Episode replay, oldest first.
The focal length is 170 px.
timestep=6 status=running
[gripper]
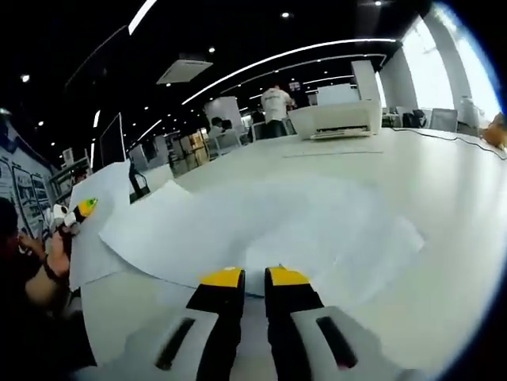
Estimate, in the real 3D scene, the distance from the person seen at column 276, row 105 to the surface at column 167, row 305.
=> Around 2602 mm
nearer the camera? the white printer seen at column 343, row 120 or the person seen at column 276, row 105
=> The white printer
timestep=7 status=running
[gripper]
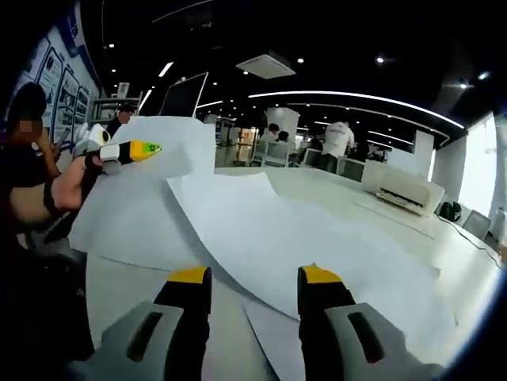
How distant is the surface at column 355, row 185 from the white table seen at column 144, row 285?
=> Around 905 mm
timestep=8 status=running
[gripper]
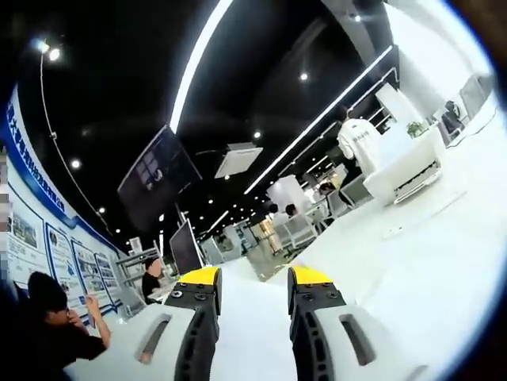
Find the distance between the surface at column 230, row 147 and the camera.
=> Around 3148 mm
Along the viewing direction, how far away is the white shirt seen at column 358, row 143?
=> Around 1444 mm
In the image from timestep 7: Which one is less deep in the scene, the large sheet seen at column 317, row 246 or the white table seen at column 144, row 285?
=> The white table
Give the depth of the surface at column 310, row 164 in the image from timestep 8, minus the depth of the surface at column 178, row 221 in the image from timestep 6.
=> 5280 mm
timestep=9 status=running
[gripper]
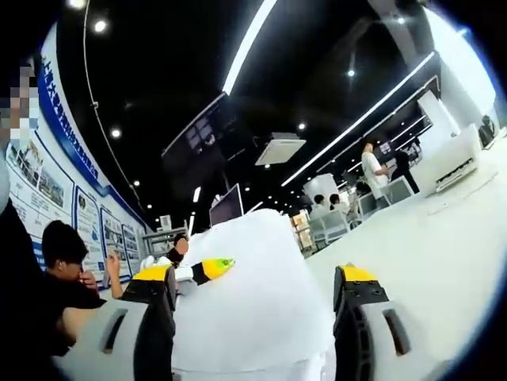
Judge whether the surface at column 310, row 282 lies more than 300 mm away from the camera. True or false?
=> False
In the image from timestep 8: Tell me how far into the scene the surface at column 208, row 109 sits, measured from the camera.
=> Around 2375 mm
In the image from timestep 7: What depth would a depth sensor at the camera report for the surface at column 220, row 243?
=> Around 180 mm
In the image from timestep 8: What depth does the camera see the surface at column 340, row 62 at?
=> Around 2284 mm
